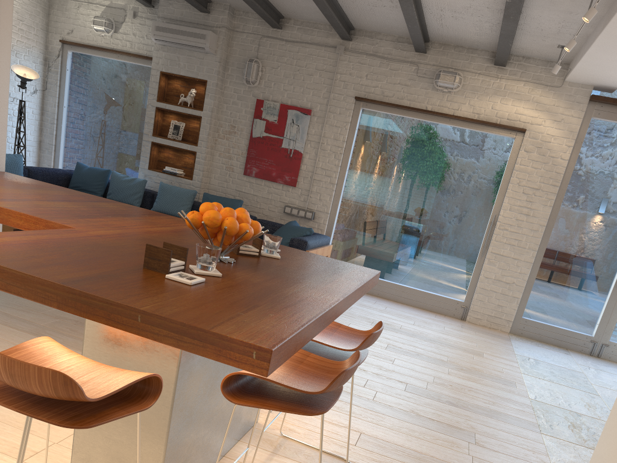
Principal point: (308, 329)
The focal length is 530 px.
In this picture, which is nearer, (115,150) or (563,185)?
(563,185)

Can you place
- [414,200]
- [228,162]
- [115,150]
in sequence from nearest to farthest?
[414,200] < [228,162] < [115,150]

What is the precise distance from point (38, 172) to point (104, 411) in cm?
628

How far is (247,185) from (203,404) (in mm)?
5458

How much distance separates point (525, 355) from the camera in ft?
18.4

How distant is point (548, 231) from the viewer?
6133mm

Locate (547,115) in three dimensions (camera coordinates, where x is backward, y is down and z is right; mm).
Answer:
(-5848, -2382, 2660)

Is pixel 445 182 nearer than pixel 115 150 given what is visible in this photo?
Yes

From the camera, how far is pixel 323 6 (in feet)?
17.1

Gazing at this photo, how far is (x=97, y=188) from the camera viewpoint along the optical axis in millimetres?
6963

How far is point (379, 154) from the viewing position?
654 centimetres

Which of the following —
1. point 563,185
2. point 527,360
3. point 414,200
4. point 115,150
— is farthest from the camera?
point 115,150

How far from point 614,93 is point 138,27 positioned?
6001 mm

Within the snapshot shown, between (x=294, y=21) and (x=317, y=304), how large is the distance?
19.3 feet

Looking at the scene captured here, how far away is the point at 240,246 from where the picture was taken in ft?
7.76

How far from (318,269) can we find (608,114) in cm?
501

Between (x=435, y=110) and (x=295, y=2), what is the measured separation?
1959 mm

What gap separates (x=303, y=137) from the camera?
21.7ft

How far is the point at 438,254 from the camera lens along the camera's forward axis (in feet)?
21.6

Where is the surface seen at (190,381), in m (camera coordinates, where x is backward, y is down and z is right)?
(-1.85, 0.18, -0.42)

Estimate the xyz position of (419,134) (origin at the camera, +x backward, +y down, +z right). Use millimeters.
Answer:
(-6357, -2355, 1338)

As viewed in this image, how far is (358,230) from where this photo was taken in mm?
6811

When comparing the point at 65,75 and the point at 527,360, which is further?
the point at 65,75
